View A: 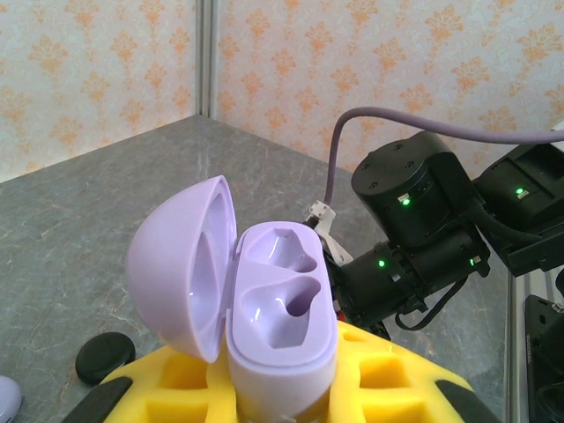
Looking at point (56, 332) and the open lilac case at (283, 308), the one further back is point (56, 332).
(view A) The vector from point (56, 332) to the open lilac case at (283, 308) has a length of three hundred fifty-nine millimetres.
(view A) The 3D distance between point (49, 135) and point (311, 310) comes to six hundred sixty-four millimetres.
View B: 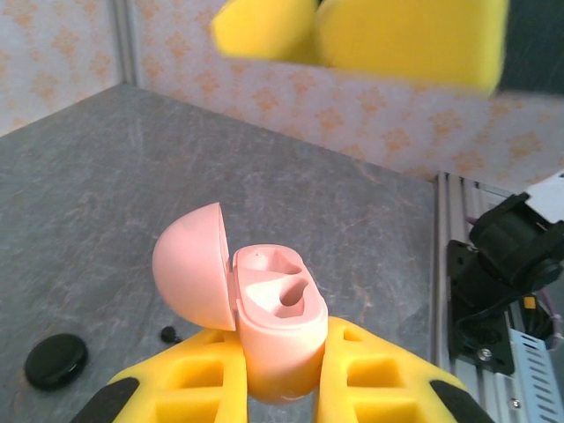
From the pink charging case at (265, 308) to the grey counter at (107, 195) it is four hundred eighty-seven millimetres.
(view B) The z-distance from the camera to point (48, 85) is six hundred forty-one millimetres.
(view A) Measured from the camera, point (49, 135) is five hundred eighty millimetres away.
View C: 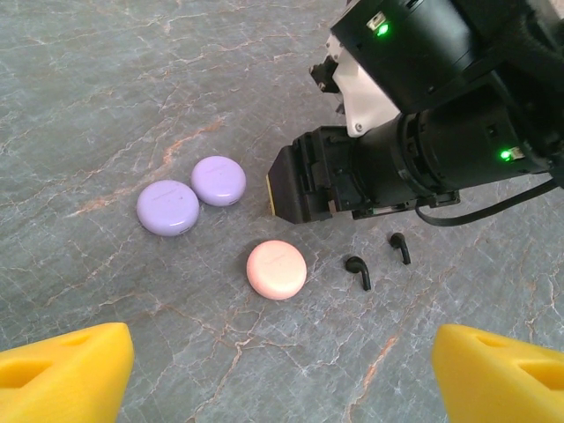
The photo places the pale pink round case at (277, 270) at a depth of two hundred seventy-five millimetres.
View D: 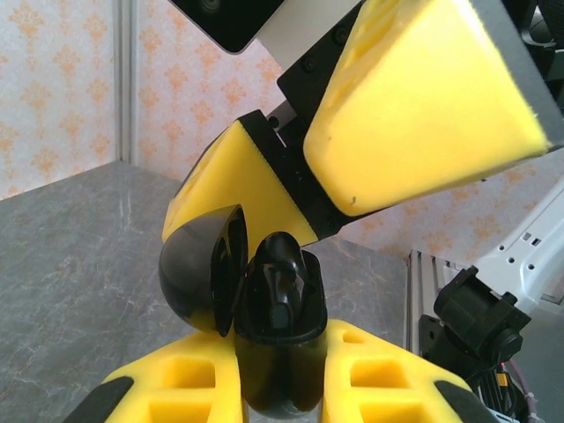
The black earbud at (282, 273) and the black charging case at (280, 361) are seventeen millimetres apart.
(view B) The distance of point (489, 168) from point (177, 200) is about five hundred seventy-nine millimetres.
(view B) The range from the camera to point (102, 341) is three hundred forty-one millimetres.
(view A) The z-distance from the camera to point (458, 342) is three hundred ninety-five millimetres.
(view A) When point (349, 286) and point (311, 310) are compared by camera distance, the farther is point (349, 286).
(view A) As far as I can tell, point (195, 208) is sixty-four millimetres from the camera.
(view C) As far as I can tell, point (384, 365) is two hundred eighty millimetres from the camera.
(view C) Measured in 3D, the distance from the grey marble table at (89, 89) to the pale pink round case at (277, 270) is two hundred sixty millimetres.
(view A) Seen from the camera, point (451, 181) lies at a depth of two hundred twenty-seven millimetres.
